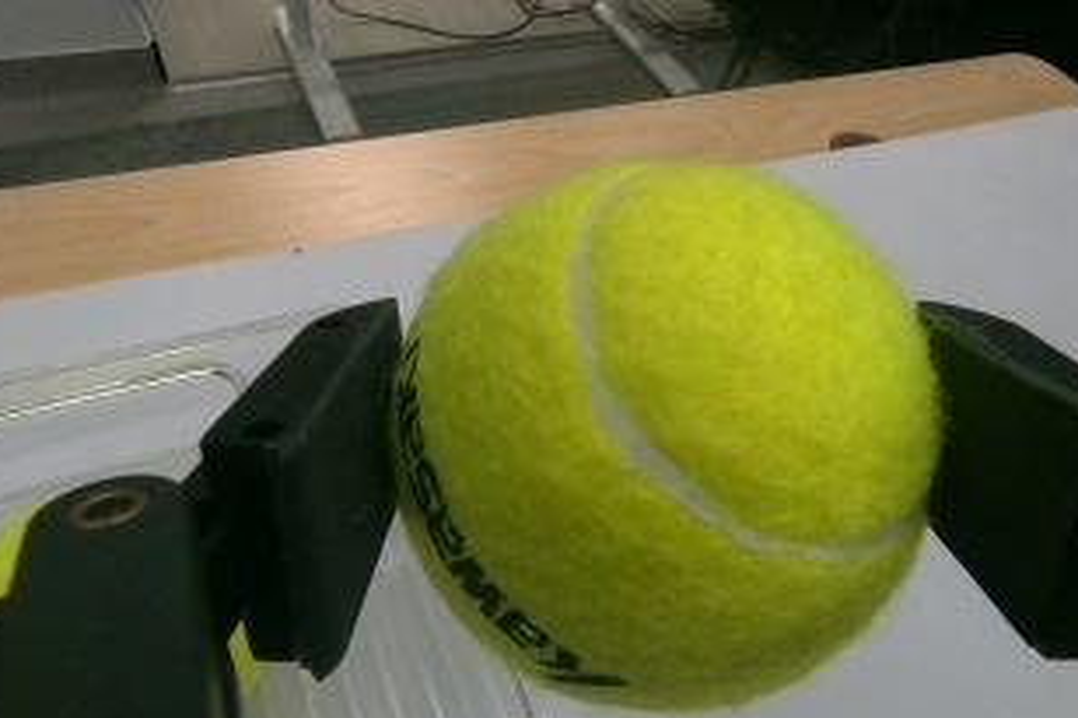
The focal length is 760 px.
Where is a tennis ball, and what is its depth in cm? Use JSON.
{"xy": [663, 432], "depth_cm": 7.6}
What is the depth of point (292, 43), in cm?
160.9
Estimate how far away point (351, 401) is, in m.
0.090
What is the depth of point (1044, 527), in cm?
8.3
